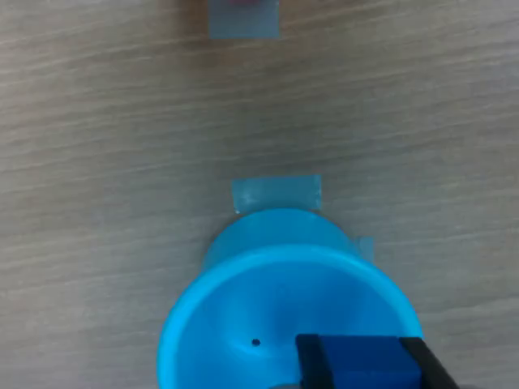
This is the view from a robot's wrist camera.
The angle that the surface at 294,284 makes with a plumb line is 86 degrees.
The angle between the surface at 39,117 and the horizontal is 0 degrees.
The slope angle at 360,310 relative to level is 78 degrees.
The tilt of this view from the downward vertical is 16 degrees.
